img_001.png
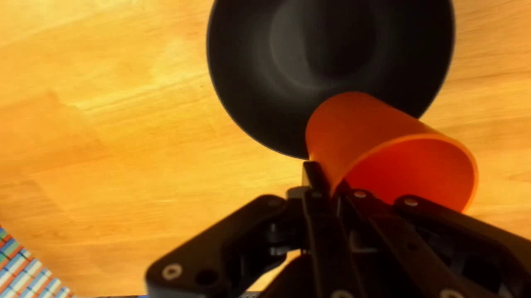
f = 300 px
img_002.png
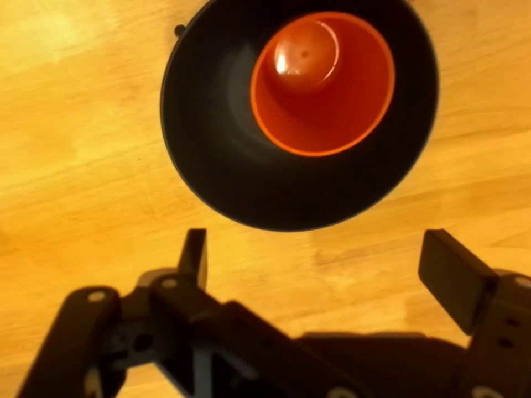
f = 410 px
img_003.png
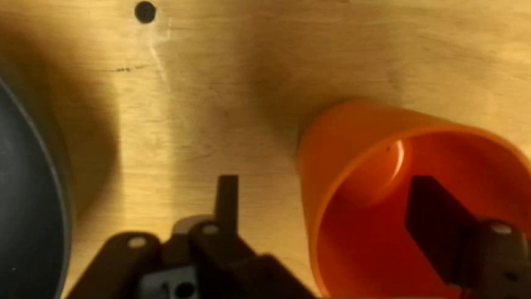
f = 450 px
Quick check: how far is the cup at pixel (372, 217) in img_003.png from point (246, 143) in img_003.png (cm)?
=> 7.4
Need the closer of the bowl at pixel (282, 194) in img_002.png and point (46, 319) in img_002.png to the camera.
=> bowl at pixel (282, 194) in img_002.png
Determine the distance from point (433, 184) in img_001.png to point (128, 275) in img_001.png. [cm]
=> 56.8
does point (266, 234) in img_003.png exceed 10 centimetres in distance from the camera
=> Yes.
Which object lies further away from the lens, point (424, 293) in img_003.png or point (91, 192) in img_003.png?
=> point (91, 192) in img_003.png
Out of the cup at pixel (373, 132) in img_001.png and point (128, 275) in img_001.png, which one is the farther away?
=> point (128, 275) in img_001.png
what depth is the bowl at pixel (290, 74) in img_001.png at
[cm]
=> 29.6
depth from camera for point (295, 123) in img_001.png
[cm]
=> 29.4
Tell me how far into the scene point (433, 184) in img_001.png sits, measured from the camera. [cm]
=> 17.4
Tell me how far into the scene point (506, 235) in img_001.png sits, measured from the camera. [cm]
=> 10.1
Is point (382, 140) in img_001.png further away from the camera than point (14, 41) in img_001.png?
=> No.
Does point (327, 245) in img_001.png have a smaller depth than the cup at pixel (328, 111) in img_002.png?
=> Yes.
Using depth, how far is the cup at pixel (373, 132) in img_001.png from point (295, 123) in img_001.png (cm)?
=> 15.1
